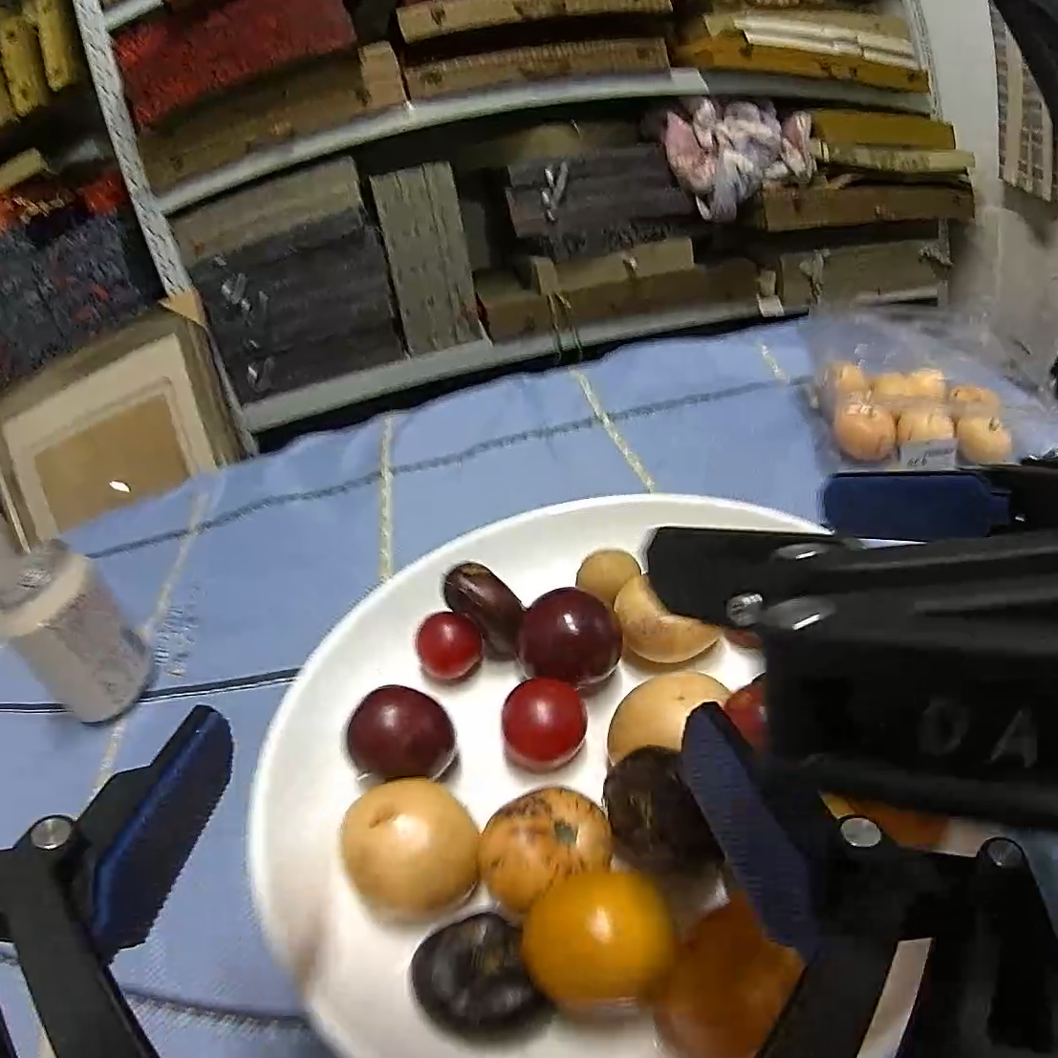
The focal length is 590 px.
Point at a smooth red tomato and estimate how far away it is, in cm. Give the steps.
Location: (543, 713)
Edge pixels: (502, 724), (586, 724)
Span in the image = 586 - 502 = 84 px
Real span ≈ 2.9 cm
Depth = focal length × real span / span in the image = 590 × 2.9 / 84 = 20.4 cm
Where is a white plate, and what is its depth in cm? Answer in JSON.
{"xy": [293, 830], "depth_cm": 17.7}
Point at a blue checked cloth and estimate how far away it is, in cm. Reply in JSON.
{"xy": [241, 566], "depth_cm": 36.4}
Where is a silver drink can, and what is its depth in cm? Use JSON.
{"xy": [54, 605], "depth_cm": 23.9}
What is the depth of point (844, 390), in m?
0.310
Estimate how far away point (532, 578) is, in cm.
26.8
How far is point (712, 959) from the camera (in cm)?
10.2
